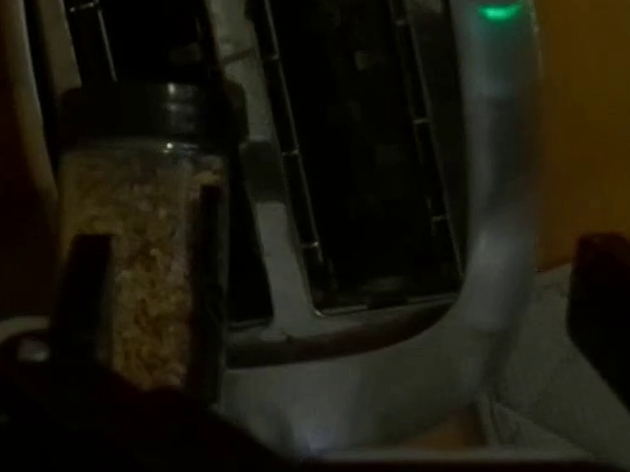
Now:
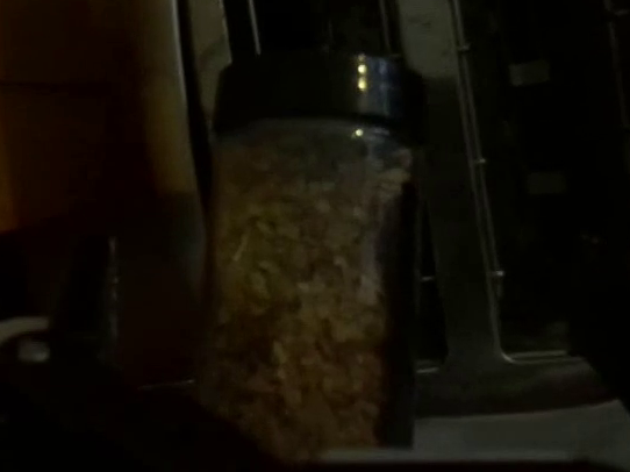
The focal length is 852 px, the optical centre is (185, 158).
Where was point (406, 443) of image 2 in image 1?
[214, 395]
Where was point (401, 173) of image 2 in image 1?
[210, 175]
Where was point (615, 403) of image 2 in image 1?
[399, 347]
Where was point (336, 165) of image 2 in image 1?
[155, 171]
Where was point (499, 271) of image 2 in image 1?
[315, 242]
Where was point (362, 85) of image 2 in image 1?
[171, 107]
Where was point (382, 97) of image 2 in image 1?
[189, 116]
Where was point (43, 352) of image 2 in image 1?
on the gripper
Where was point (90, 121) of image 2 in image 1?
[2, 115]
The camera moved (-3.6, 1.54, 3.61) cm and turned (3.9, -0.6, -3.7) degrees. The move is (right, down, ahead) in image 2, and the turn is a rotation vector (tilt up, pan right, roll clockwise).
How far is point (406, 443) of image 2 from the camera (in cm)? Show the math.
Same point in image 1: (214, 395)
Lens distortion: small
With the camera's turn undone = (214, 395) rotated by (-3.9, 0.6, 3.7) degrees = (206, 461)
Parallax in x = 206 - 406 = -200 px
Pixels from centre = 206 - 185 = 21 px
Depth = (focal length × move right - pixels from centre × move ahead) / parallax = (852 × (-3.6) - 21 × 3.61) / (-200) = (-3067.2 - 75.81) / (-200) = -3143.01 / (-200) = 15.7 cm
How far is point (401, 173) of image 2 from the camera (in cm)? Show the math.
Same point in image 1: (210, 175)
Lens distortion: small
With the camera's turn undone = (210, 175) rotated by (-3.9, 0.6, 3.7) degrees = (216, 235)
Parallax in x = 216 - 401 = -185 px
Pixels from centre = 216 - 185 = 31 px
Depth = (focal length × move right - pixels from centre × move ahead) / parallax = (852 × (-3.6) - 31 × 3.61) / (-185) = (-3067.2 - 111.91) / (-185) = -3179.11 / (-185) = 17.2 cm
